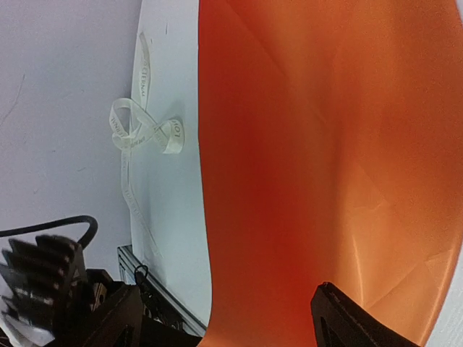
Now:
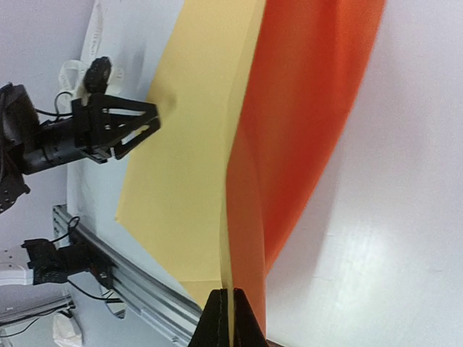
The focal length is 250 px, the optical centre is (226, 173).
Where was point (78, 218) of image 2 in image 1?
[146, 267]
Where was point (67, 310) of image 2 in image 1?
hidden
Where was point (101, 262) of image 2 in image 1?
[171, 316]
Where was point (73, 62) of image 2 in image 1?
[124, 100]
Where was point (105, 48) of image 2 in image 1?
[155, 93]
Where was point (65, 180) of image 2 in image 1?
[129, 223]
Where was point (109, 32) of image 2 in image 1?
[158, 72]
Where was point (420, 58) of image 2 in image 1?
out of view
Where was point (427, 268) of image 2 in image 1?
out of view
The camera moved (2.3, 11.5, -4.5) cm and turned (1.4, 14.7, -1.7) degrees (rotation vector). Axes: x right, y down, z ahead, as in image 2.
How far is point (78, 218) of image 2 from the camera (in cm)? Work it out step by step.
In image 1: (146, 267)
Lens distortion: too large to triangulate
Estimated depth ≈ 51.6 cm
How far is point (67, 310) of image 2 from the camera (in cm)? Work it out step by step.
In image 1: hidden, so can't triangulate
Estimated depth ≈ 58.2 cm
